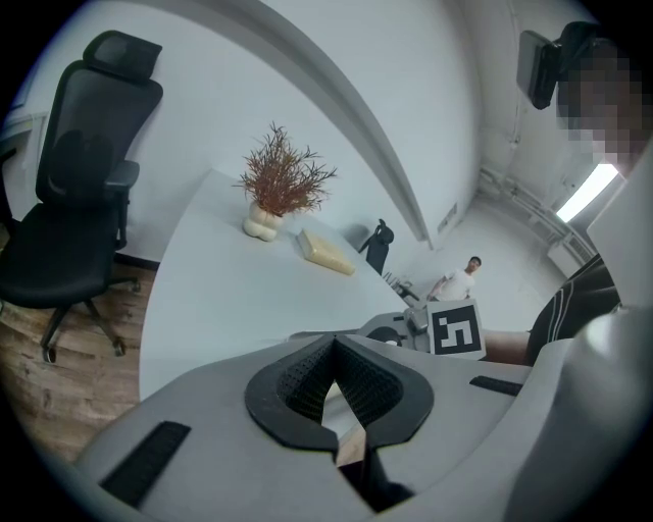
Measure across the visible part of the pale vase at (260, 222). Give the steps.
Physical size ≈ 8.2 cm
Endpoints: (248, 217), (277, 230)
Size in the image = √((277 - 248)² + (230 - 217)²) = 32 px
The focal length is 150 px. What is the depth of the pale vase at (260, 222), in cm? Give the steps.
Distance = focal length × physical size / size in the image = 150 × 8.2 / 32 = 38.4 cm
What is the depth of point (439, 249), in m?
2.715
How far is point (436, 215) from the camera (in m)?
1.832
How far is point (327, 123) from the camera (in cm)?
72.6
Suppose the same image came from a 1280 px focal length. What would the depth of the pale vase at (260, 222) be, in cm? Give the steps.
Distance = focal length × physical size / size in the image = 1280 × 8.2 / 32 = 328.0 cm
